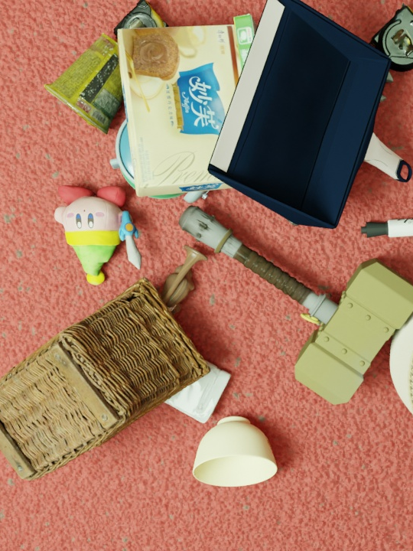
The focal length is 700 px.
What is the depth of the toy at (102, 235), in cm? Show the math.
Opposite edges: (100, 188), (100, 284)
True size: about 13.6 cm
Size in the image = 284 - 188 = 96 px
Distance = focal length * true size / size in the image = 700 * 13.6 / 96 = 99.2 cm
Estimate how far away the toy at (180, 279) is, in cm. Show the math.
Opposite edges: (198, 251), (166, 307)
True size: about 9.2 cm
Size in the image = sqrt((198 - 166)^2 + (307 - 251)^2) = 64 px
Distance = focal length * true size / size in the image = 700 * 9.2 / 64 = 100.6 cm
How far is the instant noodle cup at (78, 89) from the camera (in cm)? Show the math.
Opposite edges: (116, 41), (66, 105)
True size: about 11.0 cm
Size in the image = sqrt((116 - 66)^2 + (105 - 41)^2) = 81 px
Distance = focal length * true size / size in the image = 700 * 11.0 / 81 = 95.1 cm
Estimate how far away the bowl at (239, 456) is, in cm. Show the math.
Opposite edges: (192, 469), (277, 469)
True size: about 12.1 cm
Size in the image = 277 - 192 = 85 px
Distance = focal length * true size / size in the image = 700 * 12.1 / 85 = 99.6 cm
